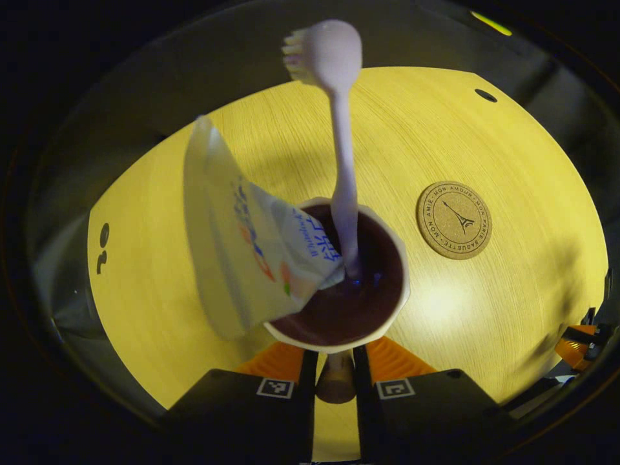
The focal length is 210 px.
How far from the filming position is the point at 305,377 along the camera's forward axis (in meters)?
0.075

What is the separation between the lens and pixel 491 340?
132mm

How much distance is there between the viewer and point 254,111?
0.258 metres

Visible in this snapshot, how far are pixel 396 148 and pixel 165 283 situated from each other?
339 mm

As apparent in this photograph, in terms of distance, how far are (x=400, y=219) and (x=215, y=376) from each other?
0.202 meters

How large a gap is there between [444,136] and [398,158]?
0.090m

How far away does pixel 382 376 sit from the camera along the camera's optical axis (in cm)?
7.0

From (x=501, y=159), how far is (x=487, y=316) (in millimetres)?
241

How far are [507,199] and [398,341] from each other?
9.24 inches

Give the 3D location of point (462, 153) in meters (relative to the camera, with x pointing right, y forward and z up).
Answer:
(0.189, 0.191, 0.118)

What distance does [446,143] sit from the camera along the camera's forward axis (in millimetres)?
198

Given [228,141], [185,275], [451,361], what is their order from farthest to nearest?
[228,141]
[185,275]
[451,361]

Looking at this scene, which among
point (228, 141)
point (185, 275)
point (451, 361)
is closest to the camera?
point (451, 361)

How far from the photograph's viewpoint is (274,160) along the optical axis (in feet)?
0.741

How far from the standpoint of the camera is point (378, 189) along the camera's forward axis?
19.9 cm

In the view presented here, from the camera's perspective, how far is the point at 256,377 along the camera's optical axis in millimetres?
68

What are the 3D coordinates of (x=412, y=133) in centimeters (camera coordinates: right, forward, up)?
(12.3, 20.8, 14.3)

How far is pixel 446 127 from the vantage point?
0.203 meters

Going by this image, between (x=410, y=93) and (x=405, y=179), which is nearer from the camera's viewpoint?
(x=405, y=179)

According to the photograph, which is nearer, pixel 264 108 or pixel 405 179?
pixel 405 179

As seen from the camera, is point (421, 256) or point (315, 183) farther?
point (315, 183)

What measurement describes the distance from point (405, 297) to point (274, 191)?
175mm

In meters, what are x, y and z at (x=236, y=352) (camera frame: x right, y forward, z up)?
(-0.086, 0.179, -0.146)
